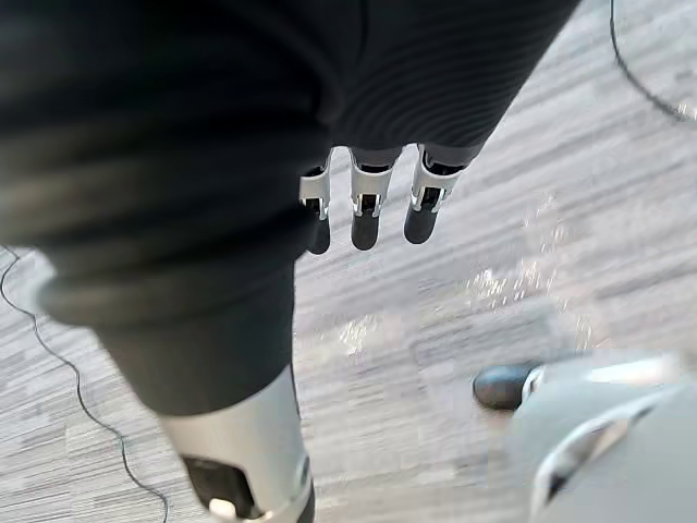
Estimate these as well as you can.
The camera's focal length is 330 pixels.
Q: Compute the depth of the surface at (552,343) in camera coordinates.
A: 48.7 cm
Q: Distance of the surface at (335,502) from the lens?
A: 56.3 cm
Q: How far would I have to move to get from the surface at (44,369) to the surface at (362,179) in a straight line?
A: 116.7 cm
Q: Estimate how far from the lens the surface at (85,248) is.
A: 4.6 cm
